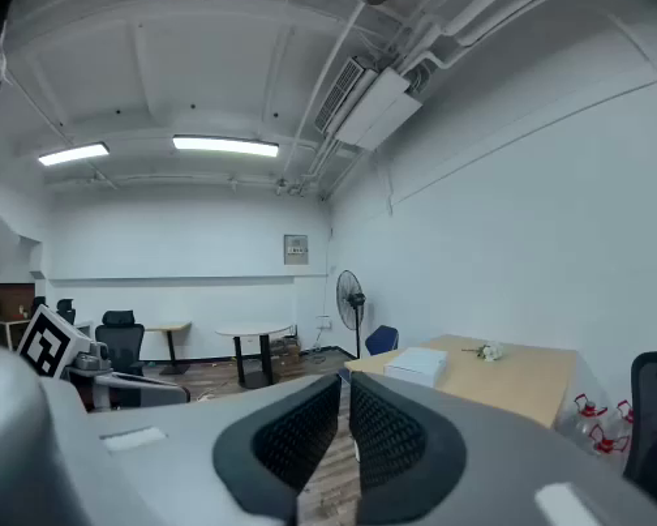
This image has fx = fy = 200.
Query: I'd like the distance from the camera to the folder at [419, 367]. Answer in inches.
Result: It's about 32.3 in away.
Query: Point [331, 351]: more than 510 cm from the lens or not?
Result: nope
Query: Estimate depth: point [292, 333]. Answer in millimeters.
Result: 3674 mm.
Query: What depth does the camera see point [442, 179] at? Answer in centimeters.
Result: 174.2 cm or so.
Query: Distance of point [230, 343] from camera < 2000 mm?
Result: nope
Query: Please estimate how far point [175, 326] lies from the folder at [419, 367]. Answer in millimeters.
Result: Around 3618 mm, point to point.
